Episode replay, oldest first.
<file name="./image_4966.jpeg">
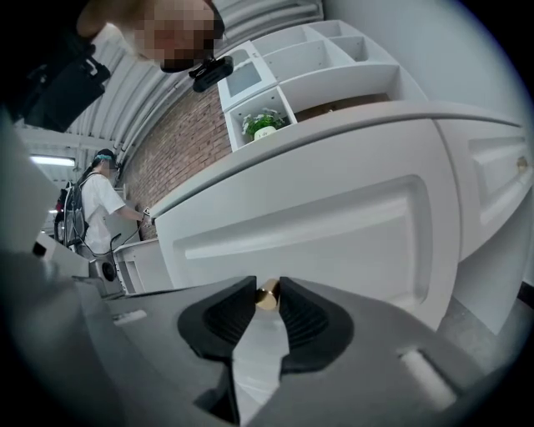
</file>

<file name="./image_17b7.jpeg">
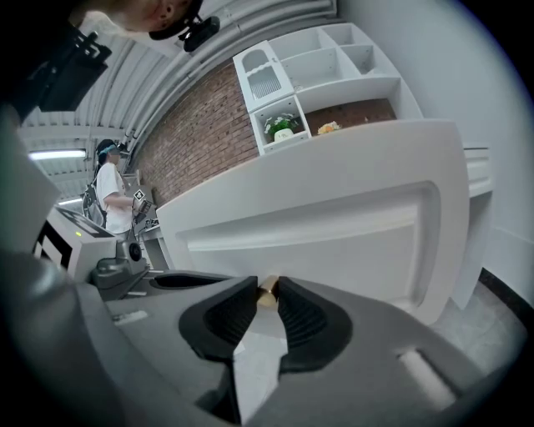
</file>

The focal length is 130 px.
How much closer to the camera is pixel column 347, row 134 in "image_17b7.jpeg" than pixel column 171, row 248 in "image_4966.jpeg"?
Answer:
71mm
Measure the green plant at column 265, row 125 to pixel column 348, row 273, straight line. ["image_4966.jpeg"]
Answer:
628mm
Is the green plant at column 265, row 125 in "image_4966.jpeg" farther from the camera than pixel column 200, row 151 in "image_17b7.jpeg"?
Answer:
nope
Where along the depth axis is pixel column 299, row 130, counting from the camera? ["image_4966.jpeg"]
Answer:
95mm
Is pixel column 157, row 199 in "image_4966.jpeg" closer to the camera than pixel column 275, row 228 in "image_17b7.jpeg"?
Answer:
nope
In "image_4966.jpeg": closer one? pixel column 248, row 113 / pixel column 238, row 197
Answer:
pixel column 238, row 197
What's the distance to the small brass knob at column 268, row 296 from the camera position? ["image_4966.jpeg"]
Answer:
93mm
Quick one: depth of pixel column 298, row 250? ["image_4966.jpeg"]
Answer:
101mm
